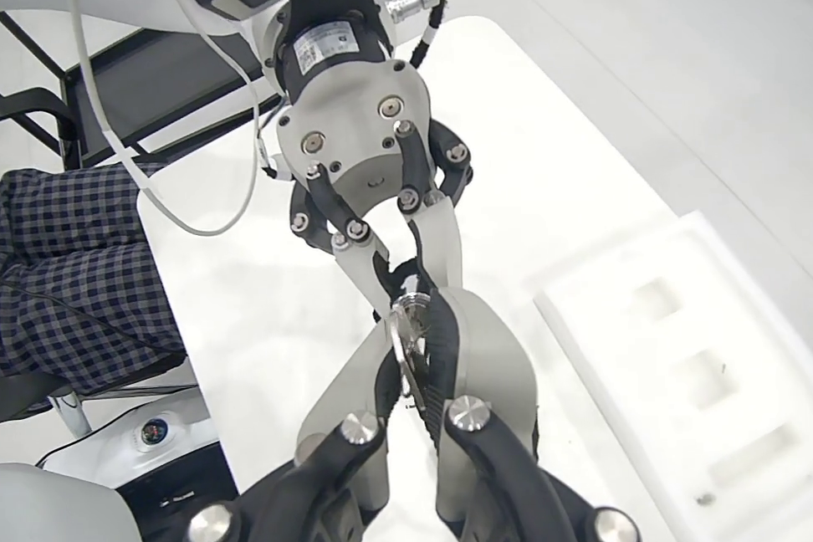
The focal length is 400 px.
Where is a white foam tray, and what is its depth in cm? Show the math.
Pixel: (736, 431)
Endpoints: (624, 244), (792, 523)
Size in the image = sqrt((792 - 624)^2 + (523 - 244)^2) = 326 px
Real size ≈ 31.3 cm
Distance = focal length * real size / size in the image = 400 * 31.3 / 326 = 38.4 cm
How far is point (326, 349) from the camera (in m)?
0.474
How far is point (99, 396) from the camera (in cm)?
70.3
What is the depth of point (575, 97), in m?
1.266
